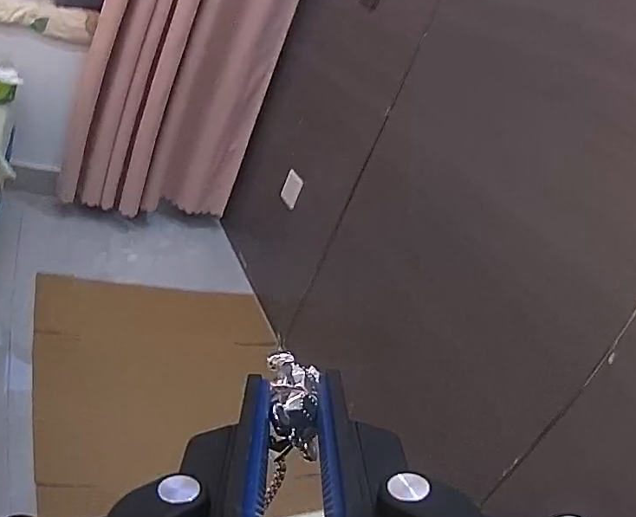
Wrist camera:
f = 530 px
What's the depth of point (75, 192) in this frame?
Roughly 1.7 metres

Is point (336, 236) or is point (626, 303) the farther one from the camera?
Point (336, 236)

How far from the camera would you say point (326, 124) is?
Roughly 1.5 metres

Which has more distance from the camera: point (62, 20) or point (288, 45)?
Point (288, 45)

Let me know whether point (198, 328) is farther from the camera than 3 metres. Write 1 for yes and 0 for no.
0

